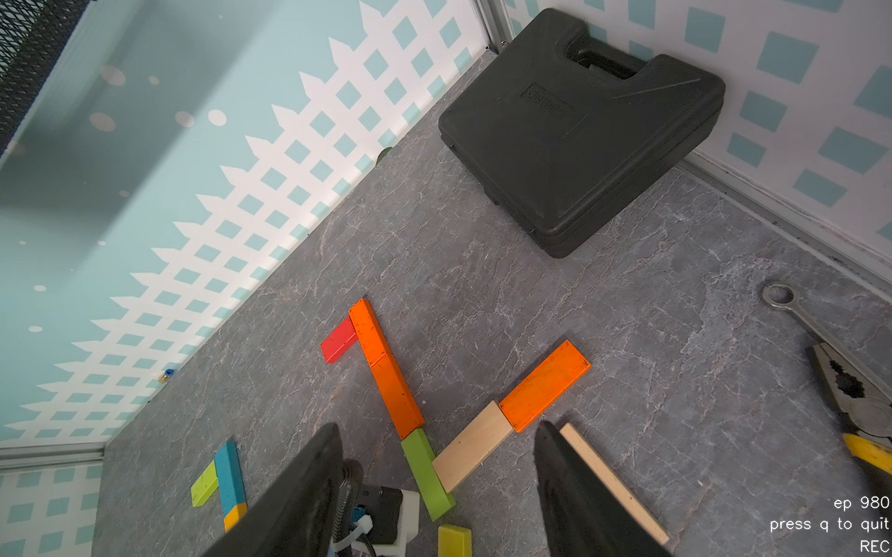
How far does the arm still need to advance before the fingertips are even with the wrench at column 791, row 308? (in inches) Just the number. 5.3
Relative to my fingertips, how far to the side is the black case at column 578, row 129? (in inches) 5.3 to the right
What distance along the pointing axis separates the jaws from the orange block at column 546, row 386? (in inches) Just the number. 6.0
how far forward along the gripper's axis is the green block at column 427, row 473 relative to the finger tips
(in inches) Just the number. 5.4
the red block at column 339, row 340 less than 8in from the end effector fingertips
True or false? false
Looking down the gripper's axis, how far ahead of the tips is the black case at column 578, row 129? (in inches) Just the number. 10.5
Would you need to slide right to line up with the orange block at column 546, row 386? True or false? true
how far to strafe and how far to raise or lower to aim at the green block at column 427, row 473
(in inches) 0.5 to the left and 9.1 down
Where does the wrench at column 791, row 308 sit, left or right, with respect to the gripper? right
